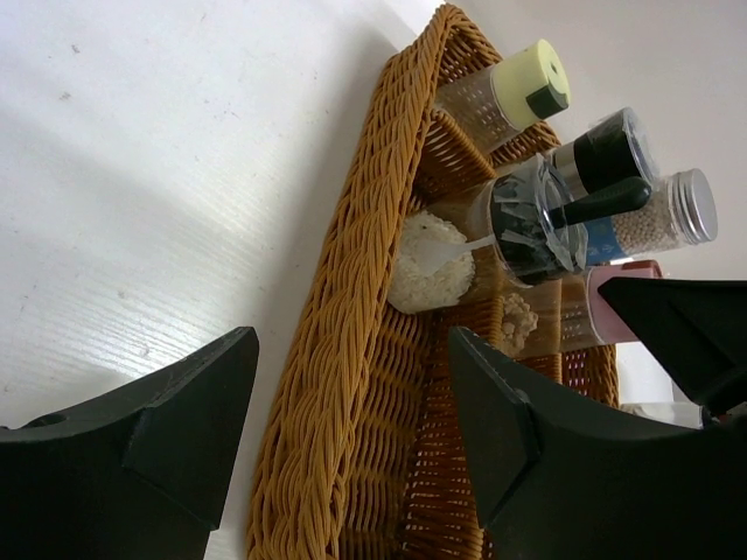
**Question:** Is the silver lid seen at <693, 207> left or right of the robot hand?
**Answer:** right

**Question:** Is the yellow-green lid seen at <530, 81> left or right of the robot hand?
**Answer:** right

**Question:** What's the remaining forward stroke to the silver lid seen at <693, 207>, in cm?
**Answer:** 17.1

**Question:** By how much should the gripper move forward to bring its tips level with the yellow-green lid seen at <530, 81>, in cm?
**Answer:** 19.4

